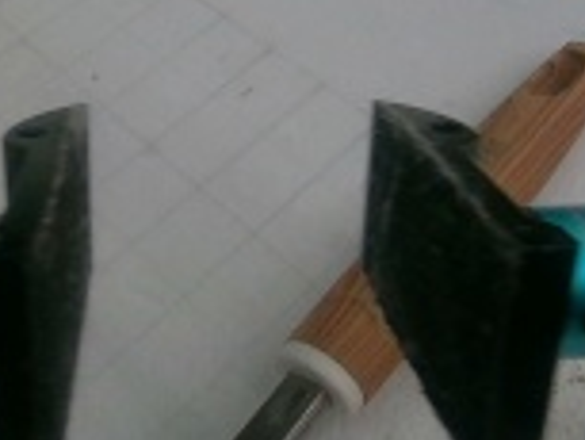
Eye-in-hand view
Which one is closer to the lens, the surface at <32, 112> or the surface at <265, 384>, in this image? surface at <265, 384>
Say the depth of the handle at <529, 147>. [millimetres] 210
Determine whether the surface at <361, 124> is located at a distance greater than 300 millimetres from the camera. No
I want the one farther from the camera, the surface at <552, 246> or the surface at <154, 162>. surface at <154, 162>
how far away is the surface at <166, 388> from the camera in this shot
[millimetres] 187
